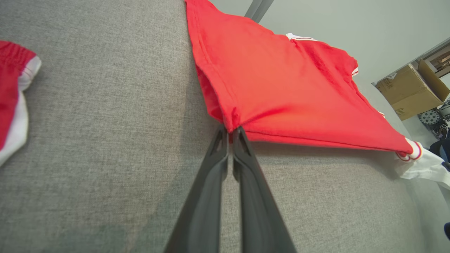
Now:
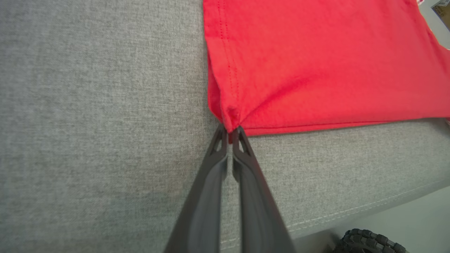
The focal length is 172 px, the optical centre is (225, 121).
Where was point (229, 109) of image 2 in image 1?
moved
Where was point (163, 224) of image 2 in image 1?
out of view
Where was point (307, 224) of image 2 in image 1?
out of view
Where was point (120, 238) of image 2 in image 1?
out of view
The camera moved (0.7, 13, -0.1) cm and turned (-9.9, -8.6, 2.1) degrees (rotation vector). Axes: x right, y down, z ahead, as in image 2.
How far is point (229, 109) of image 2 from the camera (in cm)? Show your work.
In image 1: it moved, so can't triangulate
Estimated depth ≈ 10.1 cm
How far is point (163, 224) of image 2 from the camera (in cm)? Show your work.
In image 1: out of view, so can't triangulate
Estimated depth ≈ 8.9 cm
